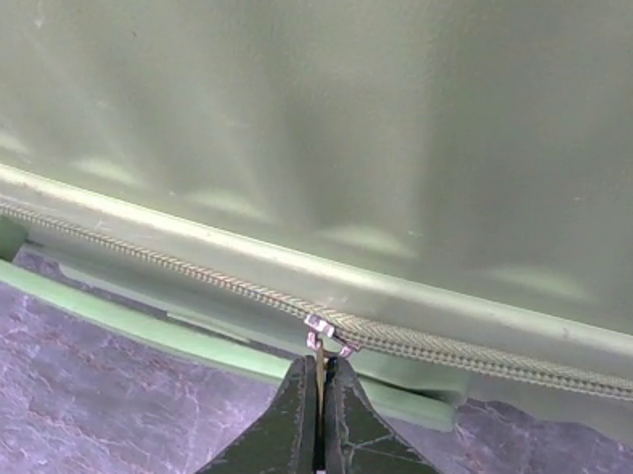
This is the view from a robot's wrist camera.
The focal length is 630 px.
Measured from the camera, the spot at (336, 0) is 7.9 cm away.
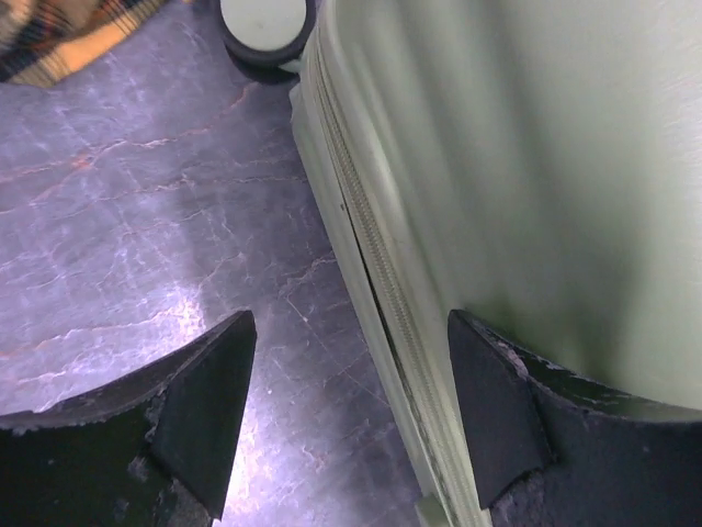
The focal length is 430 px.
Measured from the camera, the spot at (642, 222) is 8.4 cm away.
